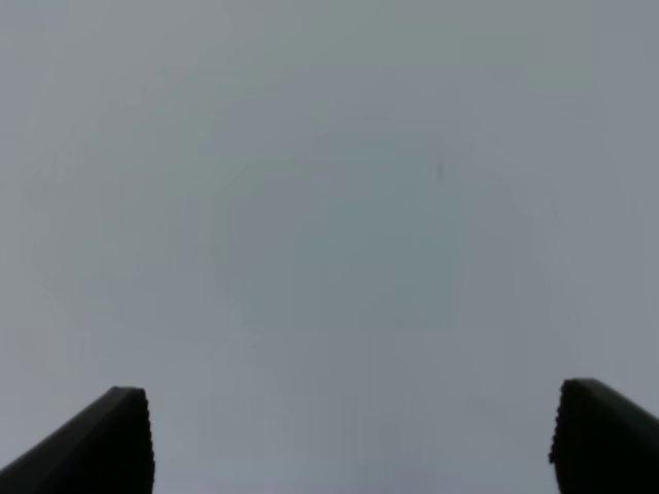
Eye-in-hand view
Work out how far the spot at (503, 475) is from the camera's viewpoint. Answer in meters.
The distance between the lens and the spot at (503, 475) is 0.358 meters.

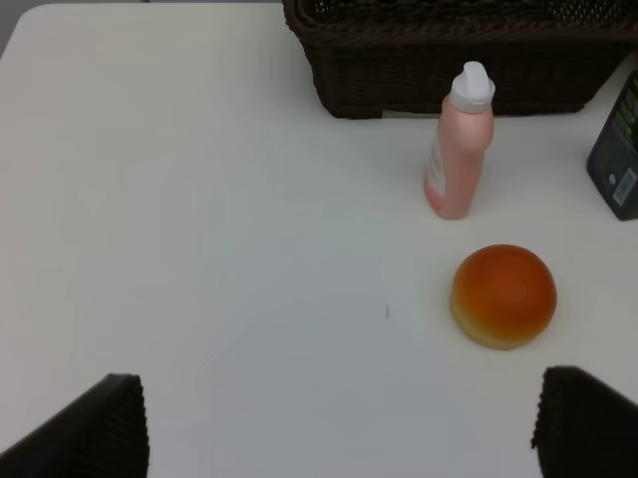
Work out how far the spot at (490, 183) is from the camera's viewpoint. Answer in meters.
The distance between the lens and the spot at (490, 183) is 0.503 meters.

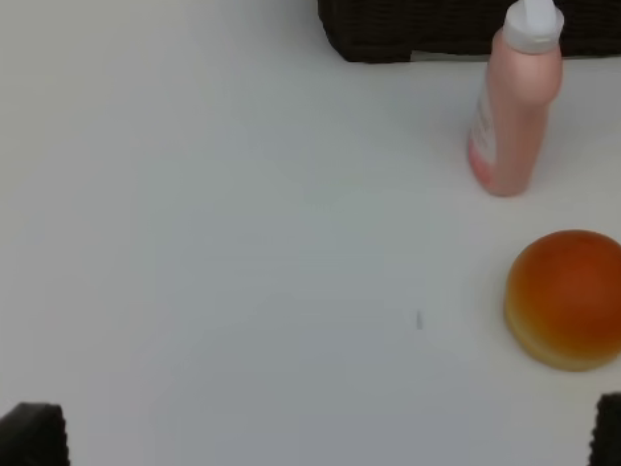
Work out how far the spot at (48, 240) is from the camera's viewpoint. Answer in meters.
The distance between the lens and the spot at (48, 240) is 0.462 meters.

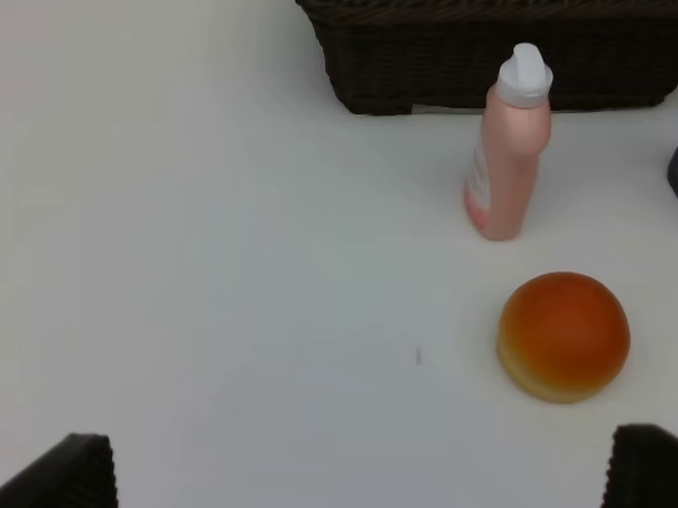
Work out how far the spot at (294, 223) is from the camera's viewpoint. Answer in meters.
The distance between the lens and the spot at (294, 223) is 0.487 meters.

